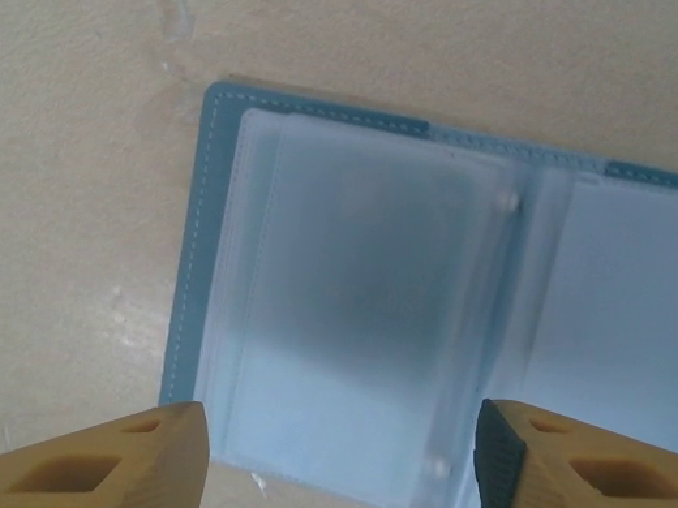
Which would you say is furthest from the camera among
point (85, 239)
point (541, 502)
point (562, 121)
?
point (85, 239)

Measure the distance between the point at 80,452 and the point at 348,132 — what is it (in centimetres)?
9.0

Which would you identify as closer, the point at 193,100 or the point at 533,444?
the point at 533,444

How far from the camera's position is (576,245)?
12.5 cm

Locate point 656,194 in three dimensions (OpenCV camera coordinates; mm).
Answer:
(76, -14, 121)

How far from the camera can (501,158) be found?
0.410ft

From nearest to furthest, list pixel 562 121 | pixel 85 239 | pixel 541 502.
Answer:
pixel 541 502 < pixel 562 121 < pixel 85 239

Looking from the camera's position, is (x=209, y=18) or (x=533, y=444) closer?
(x=533, y=444)

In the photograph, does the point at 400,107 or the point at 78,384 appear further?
the point at 78,384

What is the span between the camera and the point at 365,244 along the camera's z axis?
0.429 ft

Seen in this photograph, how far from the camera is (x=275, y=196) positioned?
0.132 meters

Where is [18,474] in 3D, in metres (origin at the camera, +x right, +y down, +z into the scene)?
(-0.041, 0.028, 0.067)

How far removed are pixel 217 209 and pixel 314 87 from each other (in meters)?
0.041

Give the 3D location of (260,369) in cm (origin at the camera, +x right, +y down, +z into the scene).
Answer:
(-2.1, 3.1, 14.1)

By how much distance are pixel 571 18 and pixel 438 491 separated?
0.414 feet

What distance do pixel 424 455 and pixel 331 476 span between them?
0.026 meters

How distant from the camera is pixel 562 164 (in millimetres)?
124

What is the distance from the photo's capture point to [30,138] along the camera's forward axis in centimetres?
14.5

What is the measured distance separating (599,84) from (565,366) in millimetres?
70

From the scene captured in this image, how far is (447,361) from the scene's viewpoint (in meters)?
0.133

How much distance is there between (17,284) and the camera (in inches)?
6.07

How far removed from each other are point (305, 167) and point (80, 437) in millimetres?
78

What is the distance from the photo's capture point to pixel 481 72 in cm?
12.6
